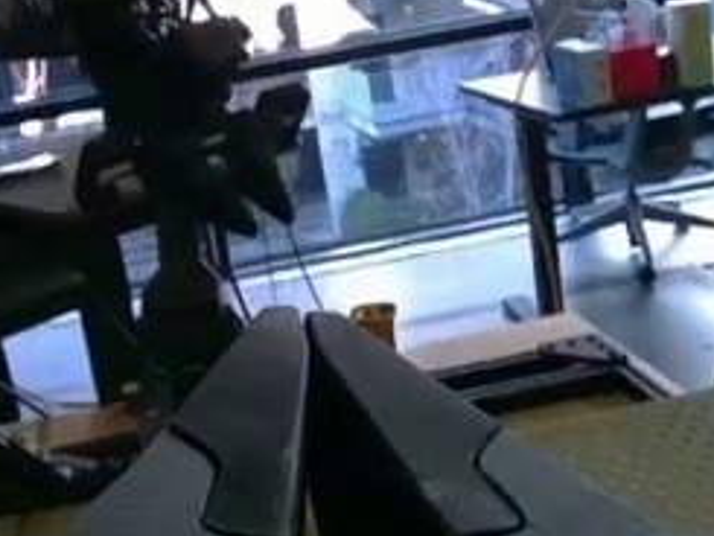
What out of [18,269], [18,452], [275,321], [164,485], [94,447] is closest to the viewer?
[164,485]

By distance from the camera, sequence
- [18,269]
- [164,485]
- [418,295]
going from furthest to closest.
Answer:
1. [418,295]
2. [18,269]
3. [164,485]

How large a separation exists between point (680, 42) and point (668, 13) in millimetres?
80

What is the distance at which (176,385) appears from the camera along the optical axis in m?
0.82

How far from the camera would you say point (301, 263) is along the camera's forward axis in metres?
3.83

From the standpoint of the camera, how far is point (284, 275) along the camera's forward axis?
12.212 ft

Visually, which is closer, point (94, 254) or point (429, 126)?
point (94, 254)

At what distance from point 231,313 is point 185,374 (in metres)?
0.07

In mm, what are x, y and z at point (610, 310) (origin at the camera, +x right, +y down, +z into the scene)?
(819, 130, 3270)

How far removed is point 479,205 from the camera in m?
3.93

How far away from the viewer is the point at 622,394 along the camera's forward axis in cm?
88.2

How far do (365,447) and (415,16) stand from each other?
148.61 inches

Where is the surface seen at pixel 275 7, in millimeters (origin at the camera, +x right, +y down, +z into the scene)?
(-317, -1017, 3608)

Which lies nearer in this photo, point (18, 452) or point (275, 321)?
point (275, 321)

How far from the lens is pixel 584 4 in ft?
9.51

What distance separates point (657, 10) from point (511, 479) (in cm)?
269.5

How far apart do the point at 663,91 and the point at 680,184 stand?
1440 millimetres

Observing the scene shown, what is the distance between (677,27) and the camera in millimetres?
2490

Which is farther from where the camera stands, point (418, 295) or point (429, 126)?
point (429, 126)

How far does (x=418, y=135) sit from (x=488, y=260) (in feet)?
1.87

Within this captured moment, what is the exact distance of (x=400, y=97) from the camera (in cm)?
378.0

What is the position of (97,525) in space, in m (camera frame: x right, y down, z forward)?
(-0.016, 0.016, 0.060)

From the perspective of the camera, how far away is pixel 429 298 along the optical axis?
343.7cm
